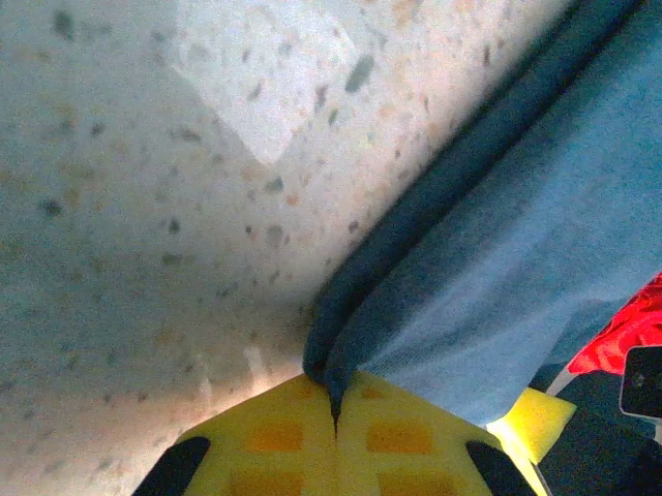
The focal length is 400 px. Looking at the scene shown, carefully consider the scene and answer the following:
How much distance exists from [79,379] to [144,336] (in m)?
0.01

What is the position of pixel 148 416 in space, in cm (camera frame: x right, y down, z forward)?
(-3.7, 3.4, 8.0)

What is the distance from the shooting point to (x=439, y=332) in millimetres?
104

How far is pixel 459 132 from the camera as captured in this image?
0.253 feet

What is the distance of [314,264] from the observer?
78 millimetres

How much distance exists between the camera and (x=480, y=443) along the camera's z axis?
0.06 m

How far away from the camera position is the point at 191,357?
7.6 centimetres

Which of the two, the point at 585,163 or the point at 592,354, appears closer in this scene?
the point at 585,163

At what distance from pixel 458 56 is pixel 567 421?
0.20 m

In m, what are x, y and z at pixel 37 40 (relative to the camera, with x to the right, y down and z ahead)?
(-0.026, -0.018, 0.036)

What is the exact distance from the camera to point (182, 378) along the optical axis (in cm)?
7.8

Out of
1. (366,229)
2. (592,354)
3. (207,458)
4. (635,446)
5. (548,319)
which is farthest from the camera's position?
(592,354)

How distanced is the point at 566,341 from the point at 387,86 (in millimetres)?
203

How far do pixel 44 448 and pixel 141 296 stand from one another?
0.04 metres

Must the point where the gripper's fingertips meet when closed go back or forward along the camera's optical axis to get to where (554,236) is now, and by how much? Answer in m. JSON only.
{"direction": "forward", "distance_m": 0.024}

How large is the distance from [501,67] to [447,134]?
15 millimetres

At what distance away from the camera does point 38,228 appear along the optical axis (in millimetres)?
46

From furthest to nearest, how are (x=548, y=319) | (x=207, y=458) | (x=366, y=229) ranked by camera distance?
(x=548, y=319) > (x=366, y=229) > (x=207, y=458)

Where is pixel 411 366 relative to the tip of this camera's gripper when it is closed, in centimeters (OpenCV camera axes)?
(2.0, -0.3, 1.2)

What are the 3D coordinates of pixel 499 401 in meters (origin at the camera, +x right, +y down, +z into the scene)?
(0.077, 0.071, 0.184)

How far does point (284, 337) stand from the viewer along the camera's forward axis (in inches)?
3.51

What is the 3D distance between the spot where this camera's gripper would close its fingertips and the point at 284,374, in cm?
1.5

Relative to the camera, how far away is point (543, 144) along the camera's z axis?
81mm

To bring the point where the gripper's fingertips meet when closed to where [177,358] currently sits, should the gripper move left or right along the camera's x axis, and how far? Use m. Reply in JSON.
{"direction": "left", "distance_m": 0.029}

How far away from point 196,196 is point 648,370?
0.28m

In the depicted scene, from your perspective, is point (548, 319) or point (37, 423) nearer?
point (37, 423)

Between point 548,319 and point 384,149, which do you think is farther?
point 548,319
